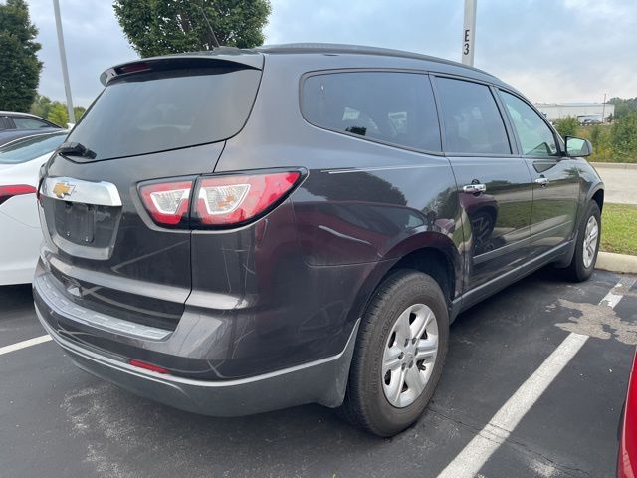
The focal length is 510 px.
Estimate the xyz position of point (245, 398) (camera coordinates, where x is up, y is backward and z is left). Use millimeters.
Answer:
(-600, -1917, 275)

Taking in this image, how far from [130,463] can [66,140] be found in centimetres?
161

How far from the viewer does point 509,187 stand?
10.7 ft

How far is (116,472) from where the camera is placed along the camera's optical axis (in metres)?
2.28

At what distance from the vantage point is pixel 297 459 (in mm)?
2355

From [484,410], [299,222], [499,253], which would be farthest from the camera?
[499,253]

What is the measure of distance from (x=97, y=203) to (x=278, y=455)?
1.39m

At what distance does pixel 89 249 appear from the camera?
217 cm

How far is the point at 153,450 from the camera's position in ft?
7.98

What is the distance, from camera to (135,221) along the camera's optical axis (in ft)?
6.31

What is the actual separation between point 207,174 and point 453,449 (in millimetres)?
1702

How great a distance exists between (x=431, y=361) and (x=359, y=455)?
599 millimetres

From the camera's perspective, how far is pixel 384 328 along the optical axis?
2.26m

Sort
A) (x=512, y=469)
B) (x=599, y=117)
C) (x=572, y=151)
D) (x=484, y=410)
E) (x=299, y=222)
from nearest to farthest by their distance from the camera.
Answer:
(x=299, y=222)
(x=512, y=469)
(x=484, y=410)
(x=572, y=151)
(x=599, y=117)

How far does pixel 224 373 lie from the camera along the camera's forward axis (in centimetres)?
183

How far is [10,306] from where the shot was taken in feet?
14.7

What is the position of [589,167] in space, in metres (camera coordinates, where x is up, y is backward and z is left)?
(0.65, -4.63, -2.46)

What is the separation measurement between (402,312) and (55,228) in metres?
1.69

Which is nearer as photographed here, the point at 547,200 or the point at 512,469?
the point at 512,469

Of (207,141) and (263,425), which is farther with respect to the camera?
(263,425)

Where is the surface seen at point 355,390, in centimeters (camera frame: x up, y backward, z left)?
(-67, -224, -16)

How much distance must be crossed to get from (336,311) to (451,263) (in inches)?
39.0
